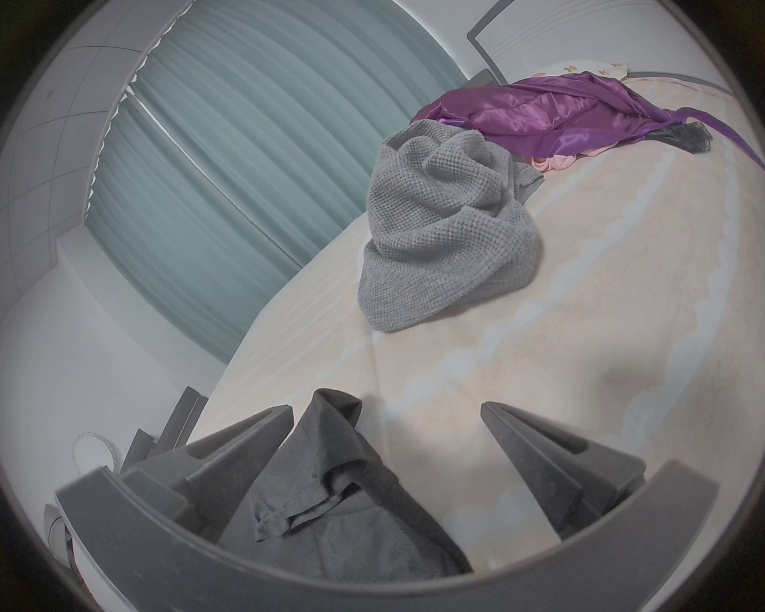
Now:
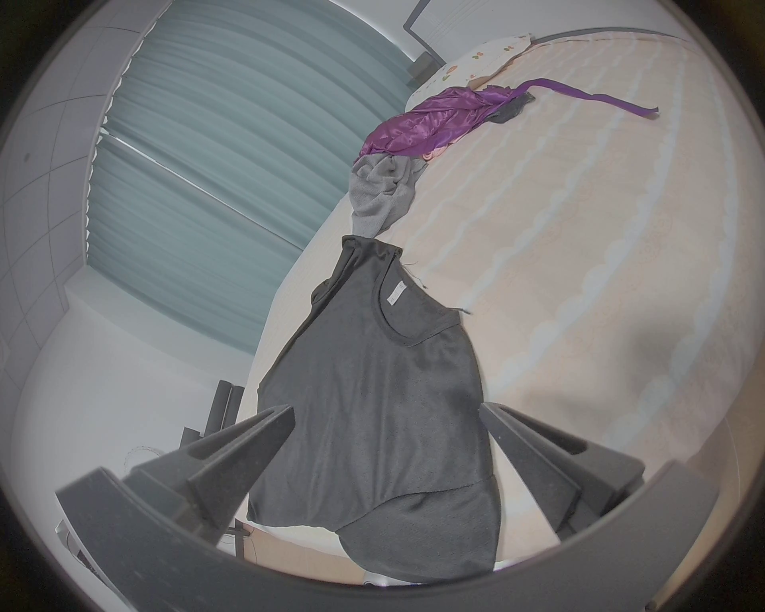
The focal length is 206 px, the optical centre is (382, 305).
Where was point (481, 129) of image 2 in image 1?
[650, 149]
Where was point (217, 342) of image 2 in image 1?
[193, 343]
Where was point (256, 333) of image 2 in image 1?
[236, 345]
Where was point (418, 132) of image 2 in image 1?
[529, 115]
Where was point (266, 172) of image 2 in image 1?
[278, 170]
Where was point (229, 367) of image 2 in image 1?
[200, 374]
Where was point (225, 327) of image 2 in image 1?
[204, 330]
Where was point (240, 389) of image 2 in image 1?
[205, 400]
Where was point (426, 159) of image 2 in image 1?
[537, 169]
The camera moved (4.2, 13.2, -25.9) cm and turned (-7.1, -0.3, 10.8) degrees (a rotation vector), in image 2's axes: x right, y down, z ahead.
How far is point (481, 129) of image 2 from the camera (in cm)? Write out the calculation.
In image 1: (650, 149)
Lens distortion: too large to triangulate
Depth by eye ≈ 30.6 cm
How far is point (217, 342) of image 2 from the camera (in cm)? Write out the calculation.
In image 1: (193, 343)
Lens distortion: too large to triangulate
Depth by eye ≈ 208.0 cm
